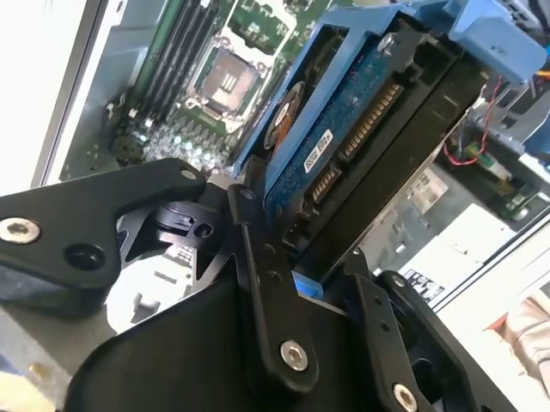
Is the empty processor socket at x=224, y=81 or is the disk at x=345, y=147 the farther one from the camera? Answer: the empty processor socket
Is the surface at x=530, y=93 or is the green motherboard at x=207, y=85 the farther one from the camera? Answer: the green motherboard at x=207, y=85
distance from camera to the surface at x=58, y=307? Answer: 6.0 cm
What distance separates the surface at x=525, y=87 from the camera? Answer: 31.6 cm
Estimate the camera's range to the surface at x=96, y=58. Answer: 25.1 cm
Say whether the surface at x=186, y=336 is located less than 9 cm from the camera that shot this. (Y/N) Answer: Y
